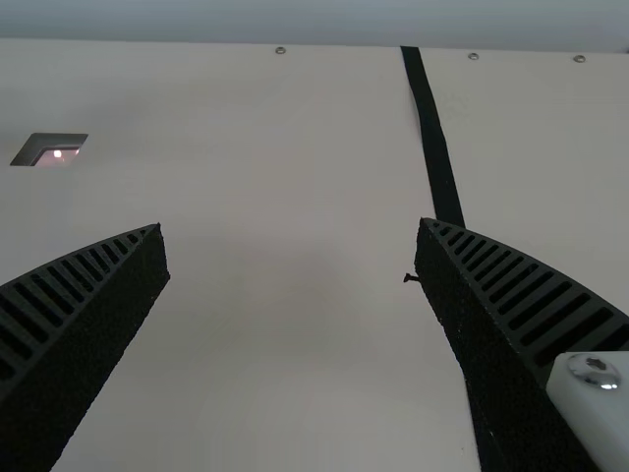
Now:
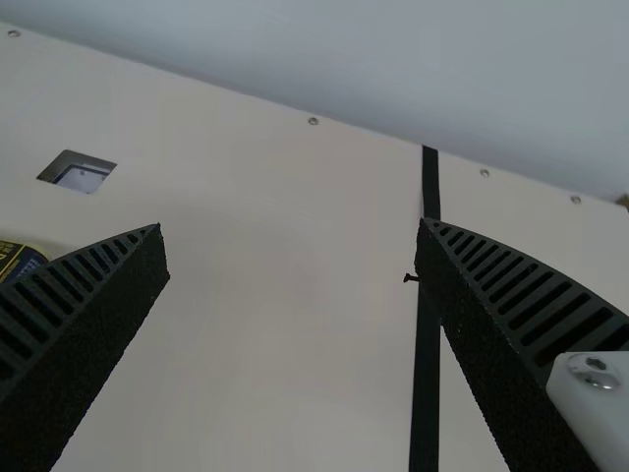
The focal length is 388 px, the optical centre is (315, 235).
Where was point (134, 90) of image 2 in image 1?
[90, 67]
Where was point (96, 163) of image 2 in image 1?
[67, 139]
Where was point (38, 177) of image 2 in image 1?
[12, 164]
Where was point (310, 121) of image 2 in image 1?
[276, 51]
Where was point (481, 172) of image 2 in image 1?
[469, 57]
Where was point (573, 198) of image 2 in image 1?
[576, 58]
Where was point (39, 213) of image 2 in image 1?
[20, 197]
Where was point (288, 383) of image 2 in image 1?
[310, 295]
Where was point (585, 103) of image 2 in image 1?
out of view
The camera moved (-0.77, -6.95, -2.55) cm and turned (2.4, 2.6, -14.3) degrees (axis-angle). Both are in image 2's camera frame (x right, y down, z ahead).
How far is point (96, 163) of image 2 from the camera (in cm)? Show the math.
Same point in image 1: (67, 139)
Lens distortion: small
With the camera's turn undone = (67, 139) rotated by (-2.4, -2.6, 14.3) degrees = (75, 92)
Shift in y = 92 - 163 = -71 px
Pixels from centre = 92 - 235 = -143 px
Depth = (focal length × move down - pixels from centre × move ahead) / shift = (388 × (-6.95) - (-143) × (-2.55)) / (-71) = (-2696.6 - 364.65) / (-71) = -3061.25 / (-71) = 43.1 cm
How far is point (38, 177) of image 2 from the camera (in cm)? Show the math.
Same point in image 1: (12, 164)
Lens distortion: small
With the camera's turn undone = (12, 164) rotated by (-2.4, -2.6, 14.3) degrees = (12, 102)
Shift in y = 102 - 177 = -75 px
Pixels from centre = 102 - 235 = -133 px
Depth = (focal length × move down - pixels from centre × move ahead) / shift = (388 × (-6.95) - (-133) × (-2.55)) / (-75) = (-2696.6 - 339.15) / (-75) = -3035.75 / (-75) = 40.5 cm
